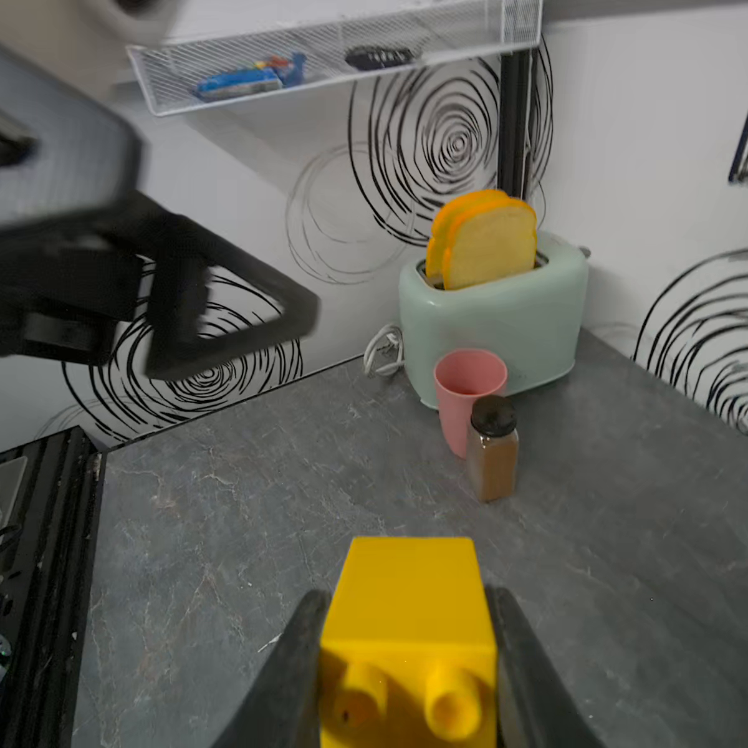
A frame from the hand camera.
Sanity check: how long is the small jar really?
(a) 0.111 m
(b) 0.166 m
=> a
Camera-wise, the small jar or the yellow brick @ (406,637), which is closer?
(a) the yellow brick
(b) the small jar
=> a
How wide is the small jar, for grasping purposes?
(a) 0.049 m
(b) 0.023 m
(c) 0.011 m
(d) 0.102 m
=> a
